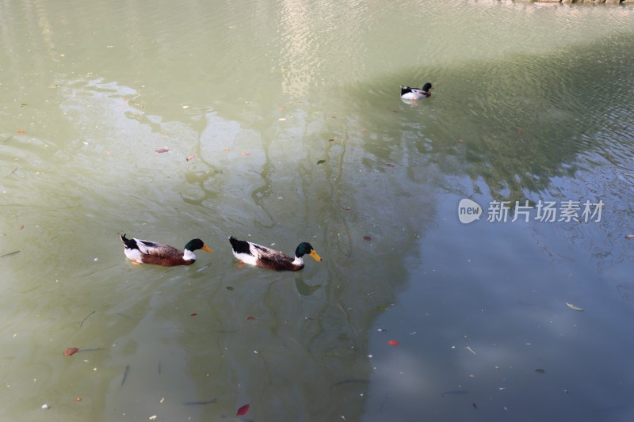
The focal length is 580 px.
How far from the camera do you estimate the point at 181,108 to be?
9461 mm

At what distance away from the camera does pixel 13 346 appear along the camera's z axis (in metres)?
4.57

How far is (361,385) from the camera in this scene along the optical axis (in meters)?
4.36

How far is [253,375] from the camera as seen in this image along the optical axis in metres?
4.39

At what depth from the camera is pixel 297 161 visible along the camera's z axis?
7.80 metres

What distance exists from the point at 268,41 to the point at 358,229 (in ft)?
27.5

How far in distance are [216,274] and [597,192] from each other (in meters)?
4.87

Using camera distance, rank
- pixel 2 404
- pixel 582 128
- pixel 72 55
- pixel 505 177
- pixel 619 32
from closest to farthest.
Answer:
pixel 2 404
pixel 505 177
pixel 582 128
pixel 72 55
pixel 619 32

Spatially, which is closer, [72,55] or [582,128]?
[582,128]

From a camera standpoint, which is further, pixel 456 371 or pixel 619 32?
pixel 619 32

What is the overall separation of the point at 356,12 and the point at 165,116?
9.09 meters

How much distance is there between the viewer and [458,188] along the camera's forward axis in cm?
728

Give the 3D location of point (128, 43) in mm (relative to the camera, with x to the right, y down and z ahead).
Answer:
(-4214, -3761, 12906)

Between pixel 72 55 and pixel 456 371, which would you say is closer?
pixel 456 371

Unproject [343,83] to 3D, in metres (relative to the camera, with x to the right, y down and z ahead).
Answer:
(0.50, -2.40, 10.84)

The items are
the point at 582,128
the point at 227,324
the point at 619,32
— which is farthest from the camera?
the point at 619,32

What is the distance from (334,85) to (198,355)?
722cm

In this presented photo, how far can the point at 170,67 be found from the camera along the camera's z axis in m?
11.4

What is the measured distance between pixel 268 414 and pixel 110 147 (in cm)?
521

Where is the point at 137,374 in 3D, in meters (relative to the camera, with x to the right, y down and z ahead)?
(-1.36, 1.24, 4.38)

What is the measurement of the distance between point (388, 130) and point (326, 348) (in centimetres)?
496

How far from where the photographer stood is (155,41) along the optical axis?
1308 centimetres

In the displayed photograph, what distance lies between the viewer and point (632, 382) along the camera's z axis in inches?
178
